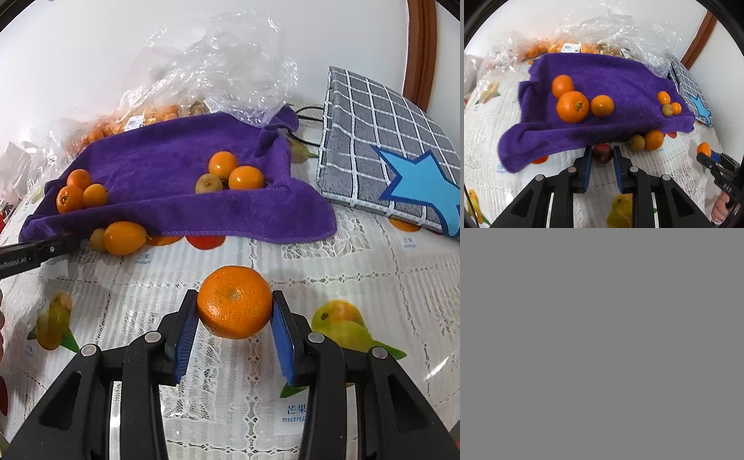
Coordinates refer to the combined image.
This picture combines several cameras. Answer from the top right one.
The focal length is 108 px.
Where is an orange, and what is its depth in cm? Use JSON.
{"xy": [653, 140], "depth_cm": 14.0}
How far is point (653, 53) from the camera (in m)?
0.268
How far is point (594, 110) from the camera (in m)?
0.147
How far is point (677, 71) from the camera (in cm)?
29.6
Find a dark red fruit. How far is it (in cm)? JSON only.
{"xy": [602, 154], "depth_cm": 11.1}
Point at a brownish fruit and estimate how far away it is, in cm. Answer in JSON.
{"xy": [636, 143], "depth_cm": 13.7}
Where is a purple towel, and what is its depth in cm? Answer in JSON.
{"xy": [604, 79], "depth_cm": 22.6}
